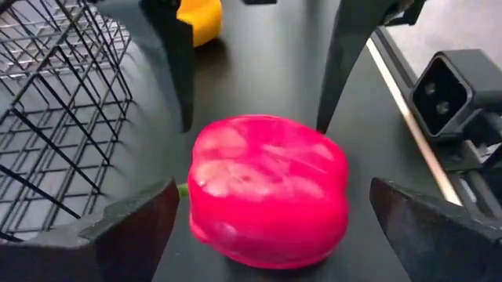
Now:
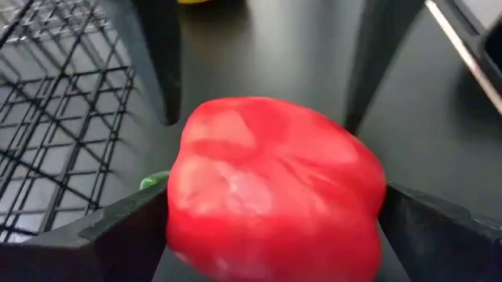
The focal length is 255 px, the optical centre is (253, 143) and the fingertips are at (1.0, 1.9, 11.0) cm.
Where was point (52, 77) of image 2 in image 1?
[54, 108]
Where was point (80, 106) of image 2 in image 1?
[77, 135]
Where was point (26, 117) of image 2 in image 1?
[27, 145]
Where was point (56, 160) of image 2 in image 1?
[52, 184]
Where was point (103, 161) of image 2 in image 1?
[95, 185]
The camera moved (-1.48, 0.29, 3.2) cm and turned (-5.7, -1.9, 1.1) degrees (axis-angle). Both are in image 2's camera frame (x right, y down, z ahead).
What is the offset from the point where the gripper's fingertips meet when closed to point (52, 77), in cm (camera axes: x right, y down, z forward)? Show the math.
Same point in image 1: (54, 108)
Lens distortion: small, but the shift is too small to rely on once the turn is undone
Estimated depth ≈ 23.5 cm
Right of the camera ≈ -18.7 cm
Down from the camera ≈ -6.2 cm
Offset = (right, down, depth) - fingertips = (-18.7, -6.2, 23.5) - (1.0, 1.9, 11.0) = (-19.7, -8.1, 12.5) cm
Between the fingers? no
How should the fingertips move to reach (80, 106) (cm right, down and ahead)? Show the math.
Same point in image 1: (77, 135)
Lens distortion: small
Without the rotation = (77, 135) rotated by (5.7, 1.9, -1.1) degrees = (88, 113)
Shift in x = 88 - 80 = 8 px, too small to triangulate
Estimated depth ≈ 21.0 cm
Right of the camera ≈ -14.4 cm
Down from the camera ≈ -3.0 cm
Offset = (right, down, depth) - fingertips = (-14.4, -3.0, 21.0) - (1.0, 1.9, 11.0) = (-15.4, -4.9, 10.0) cm
Between the fingers? no
